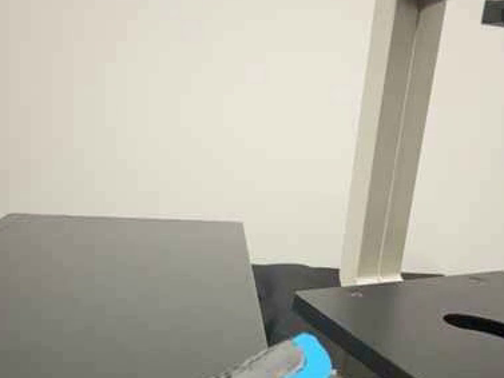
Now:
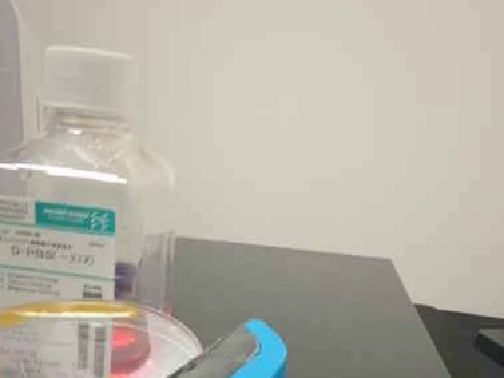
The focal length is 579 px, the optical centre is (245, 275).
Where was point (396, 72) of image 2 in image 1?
[247, 24]
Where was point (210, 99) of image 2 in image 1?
[51, 56]
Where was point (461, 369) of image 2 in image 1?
hidden
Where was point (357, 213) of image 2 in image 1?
[222, 173]
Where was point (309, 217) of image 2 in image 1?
[173, 180]
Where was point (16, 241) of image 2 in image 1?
out of view
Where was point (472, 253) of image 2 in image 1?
[336, 207]
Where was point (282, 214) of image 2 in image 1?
[145, 179]
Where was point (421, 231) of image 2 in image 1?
[286, 189]
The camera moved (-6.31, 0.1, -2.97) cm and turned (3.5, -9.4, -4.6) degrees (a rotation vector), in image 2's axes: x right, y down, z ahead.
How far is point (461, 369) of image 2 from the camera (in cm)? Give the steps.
Match in image 1: hidden, so can't triangulate
Depth by eye ~ 80.1 cm
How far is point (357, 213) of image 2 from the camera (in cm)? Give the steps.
Match in image 1: (222, 173)
Lens distortion: small
Corrected for the turn = (222, 173) rotated by (-3.5, 9.4, 4.6) degrees = (324, 211)
Disparity in x = 324 - 357 = -33 px
Pixels from centre = 324 - 245 = 79 px
Depth = (focal length * move right - pixels from centre * move ahead) / disparity = (579 * (-6.31) - 79 * (-2.97)) / (-33) = (-3653.49 - (-234.63)) / (-33) = -3418.86 / (-33) = 103.6 cm
